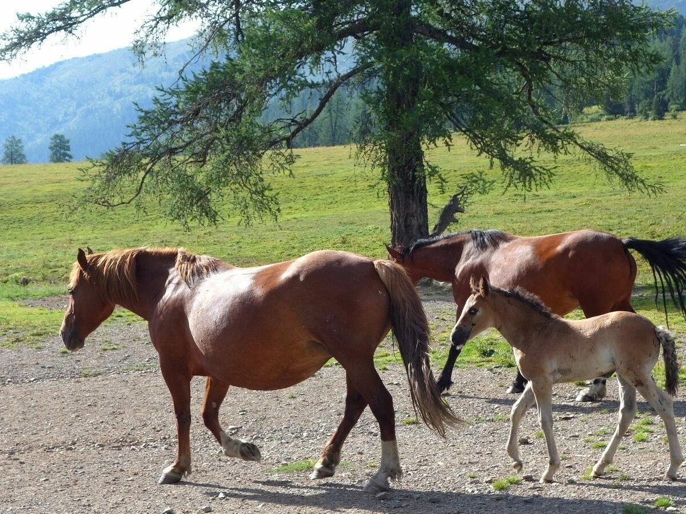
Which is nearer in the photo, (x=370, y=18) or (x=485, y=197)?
(x=370, y=18)

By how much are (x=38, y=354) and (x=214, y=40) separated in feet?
35.9

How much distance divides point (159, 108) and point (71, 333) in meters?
11.8

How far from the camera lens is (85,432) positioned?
9.52 m

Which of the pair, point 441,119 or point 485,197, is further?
point 485,197

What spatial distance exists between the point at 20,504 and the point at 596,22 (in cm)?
1573

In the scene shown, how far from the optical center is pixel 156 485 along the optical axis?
7434 mm

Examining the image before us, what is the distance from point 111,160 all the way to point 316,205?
2755 centimetres

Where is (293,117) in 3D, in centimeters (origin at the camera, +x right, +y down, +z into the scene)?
(-114, -322, 1967)

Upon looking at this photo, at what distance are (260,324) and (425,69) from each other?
11.1 meters

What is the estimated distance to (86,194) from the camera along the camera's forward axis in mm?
20087

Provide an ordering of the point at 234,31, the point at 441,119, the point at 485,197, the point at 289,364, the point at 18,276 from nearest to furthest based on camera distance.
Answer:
1. the point at 289,364
2. the point at 441,119
3. the point at 234,31
4. the point at 18,276
5. the point at 485,197

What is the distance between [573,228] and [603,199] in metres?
9.96

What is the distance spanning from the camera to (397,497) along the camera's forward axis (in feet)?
21.6

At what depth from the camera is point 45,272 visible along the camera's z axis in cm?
2838

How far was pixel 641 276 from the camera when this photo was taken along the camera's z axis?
21335 millimetres

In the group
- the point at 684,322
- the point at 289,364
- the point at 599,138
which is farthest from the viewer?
the point at 599,138

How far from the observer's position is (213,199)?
21074 millimetres

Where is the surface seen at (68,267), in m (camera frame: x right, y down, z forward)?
(-9.40, 0.36, 29.38)

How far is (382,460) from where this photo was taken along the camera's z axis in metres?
6.73

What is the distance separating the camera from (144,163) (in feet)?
66.2

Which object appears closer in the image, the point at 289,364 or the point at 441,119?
the point at 289,364

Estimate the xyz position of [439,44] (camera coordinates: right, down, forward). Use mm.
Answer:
(2001, -4394, 17405)
